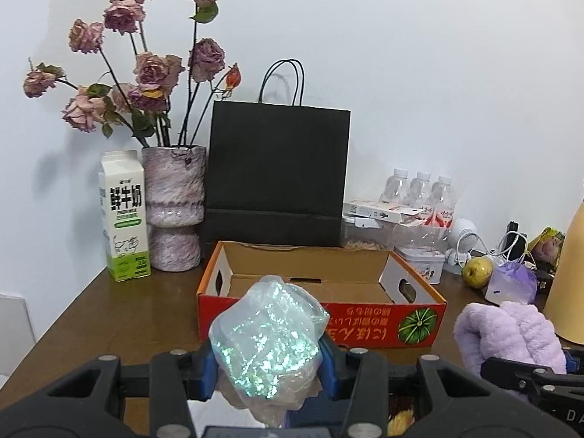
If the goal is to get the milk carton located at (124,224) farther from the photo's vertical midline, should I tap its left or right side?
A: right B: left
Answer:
A
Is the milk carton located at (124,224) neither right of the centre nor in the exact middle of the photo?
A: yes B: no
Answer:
A
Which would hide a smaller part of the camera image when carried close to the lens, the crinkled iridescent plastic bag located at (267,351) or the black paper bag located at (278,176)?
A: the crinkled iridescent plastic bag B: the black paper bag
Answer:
A
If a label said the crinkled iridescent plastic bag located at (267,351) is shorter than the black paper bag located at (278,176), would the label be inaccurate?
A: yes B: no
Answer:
B
